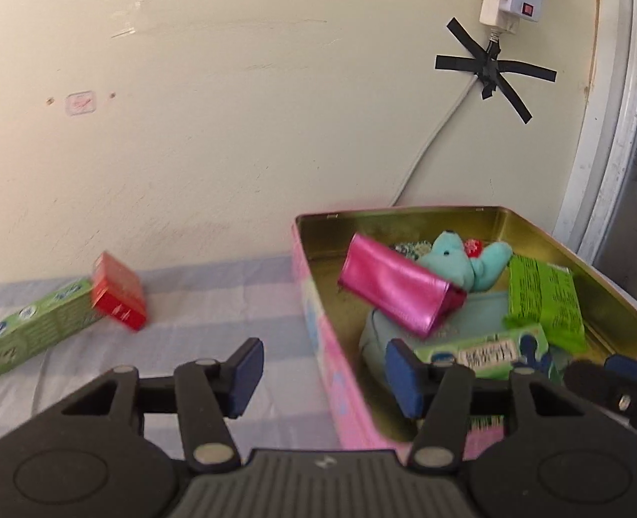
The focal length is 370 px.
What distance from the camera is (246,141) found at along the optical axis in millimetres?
398

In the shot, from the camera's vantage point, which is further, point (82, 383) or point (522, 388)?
point (82, 383)

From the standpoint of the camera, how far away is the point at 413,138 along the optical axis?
0.450 m

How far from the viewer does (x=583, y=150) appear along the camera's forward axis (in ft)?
1.714

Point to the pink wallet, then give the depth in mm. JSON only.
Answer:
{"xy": [400, 296], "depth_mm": 297}

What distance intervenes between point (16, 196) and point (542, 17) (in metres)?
0.754

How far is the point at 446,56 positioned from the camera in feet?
1.306

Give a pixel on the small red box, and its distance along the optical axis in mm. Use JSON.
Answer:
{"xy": [119, 297], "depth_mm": 316}

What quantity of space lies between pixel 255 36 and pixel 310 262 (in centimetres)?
26.5

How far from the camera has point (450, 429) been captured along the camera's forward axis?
0.067 meters

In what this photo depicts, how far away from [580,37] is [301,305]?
2.003 feet

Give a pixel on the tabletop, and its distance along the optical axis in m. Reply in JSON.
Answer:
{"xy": [213, 318], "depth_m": 0.362}

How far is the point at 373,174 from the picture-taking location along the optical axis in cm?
46.2

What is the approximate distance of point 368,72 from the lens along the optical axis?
1.279 feet

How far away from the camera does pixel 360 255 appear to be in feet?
1.052

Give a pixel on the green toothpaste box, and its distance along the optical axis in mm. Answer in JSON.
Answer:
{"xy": [23, 328], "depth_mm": 273}

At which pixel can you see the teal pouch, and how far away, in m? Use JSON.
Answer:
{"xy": [477, 313], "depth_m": 0.316}

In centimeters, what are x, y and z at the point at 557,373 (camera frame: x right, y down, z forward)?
(19.0, 9.1, 24.4)

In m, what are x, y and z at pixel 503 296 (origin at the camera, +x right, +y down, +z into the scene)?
(0.182, 0.036, 0.335)

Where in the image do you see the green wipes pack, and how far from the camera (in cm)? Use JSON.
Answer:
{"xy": [545, 306], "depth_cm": 28.8}

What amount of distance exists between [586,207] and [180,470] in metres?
0.739

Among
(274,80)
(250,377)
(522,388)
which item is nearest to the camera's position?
(522,388)

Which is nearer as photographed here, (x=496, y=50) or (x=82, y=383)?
(x=82, y=383)
